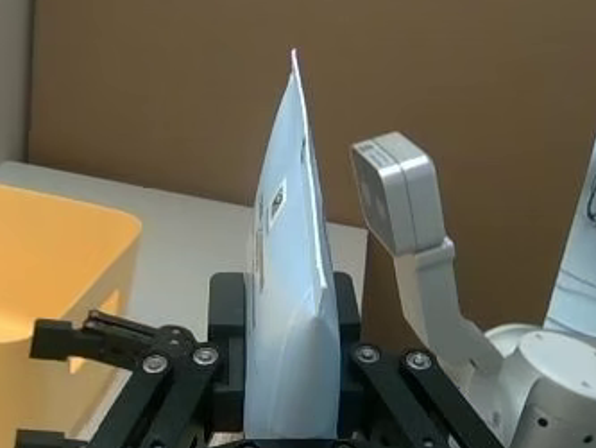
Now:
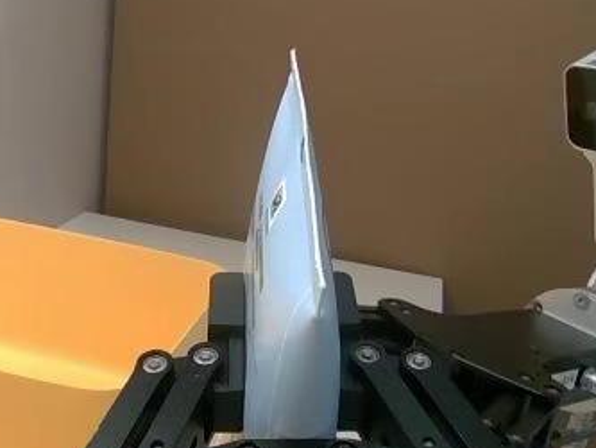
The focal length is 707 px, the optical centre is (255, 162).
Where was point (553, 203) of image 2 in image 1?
[476, 156]
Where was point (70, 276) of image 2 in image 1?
out of view
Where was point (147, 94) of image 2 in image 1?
[72, 38]
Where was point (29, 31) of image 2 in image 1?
out of view
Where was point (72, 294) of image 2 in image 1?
out of view
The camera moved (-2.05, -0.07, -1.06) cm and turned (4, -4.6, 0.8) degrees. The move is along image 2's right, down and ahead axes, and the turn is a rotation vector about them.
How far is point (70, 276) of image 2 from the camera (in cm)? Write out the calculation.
Same point in image 1: out of view, so can't triangulate
Depth ≈ 58.9 cm
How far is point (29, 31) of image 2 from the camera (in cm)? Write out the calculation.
Same point in image 1: out of view, so can't triangulate
Depth ≈ 79.2 cm
